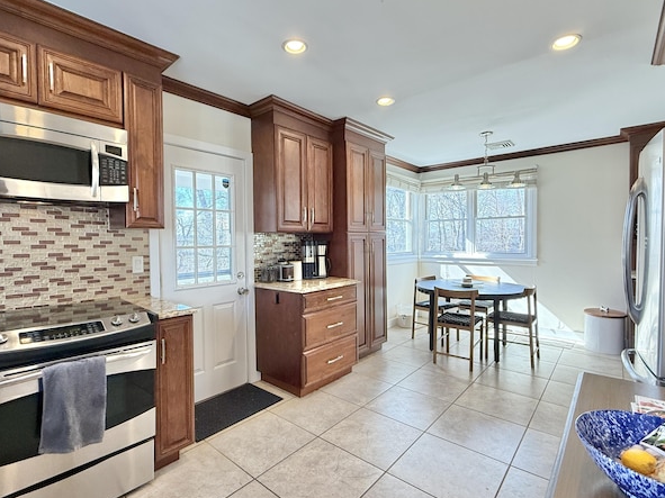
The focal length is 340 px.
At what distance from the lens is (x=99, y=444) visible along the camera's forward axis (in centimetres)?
164

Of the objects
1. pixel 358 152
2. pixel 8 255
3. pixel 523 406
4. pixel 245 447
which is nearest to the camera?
pixel 8 255

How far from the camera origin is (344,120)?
3501 mm

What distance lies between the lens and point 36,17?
172cm

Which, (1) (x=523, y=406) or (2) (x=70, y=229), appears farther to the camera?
(1) (x=523, y=406)

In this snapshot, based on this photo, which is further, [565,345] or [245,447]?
[565,345]

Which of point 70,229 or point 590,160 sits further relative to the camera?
point 590,160

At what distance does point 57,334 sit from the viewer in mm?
1522

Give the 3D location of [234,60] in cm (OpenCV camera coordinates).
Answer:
(-66, -127, 230)

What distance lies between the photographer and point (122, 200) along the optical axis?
201 cm

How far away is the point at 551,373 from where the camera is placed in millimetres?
3453

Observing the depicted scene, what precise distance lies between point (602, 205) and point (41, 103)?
18.0 feet

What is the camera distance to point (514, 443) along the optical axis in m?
2.29

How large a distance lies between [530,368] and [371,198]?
7.93 ft

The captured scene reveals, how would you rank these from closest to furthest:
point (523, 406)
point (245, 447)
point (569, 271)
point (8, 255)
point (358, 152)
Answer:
point (8, 255) < point (245, 447) < point (523, 406) < point (358, 152) < point (569, 271)

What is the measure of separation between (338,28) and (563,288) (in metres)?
4.40

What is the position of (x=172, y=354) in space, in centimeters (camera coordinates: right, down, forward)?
(-94, 62, 200)

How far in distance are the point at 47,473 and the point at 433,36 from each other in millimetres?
2997

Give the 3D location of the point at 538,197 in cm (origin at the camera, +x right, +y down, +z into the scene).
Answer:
(280, -71, 479)

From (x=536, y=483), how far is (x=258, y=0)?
2948mm

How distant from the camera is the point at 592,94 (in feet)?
9.74

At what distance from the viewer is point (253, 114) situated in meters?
3.11

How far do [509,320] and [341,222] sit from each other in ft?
6.80
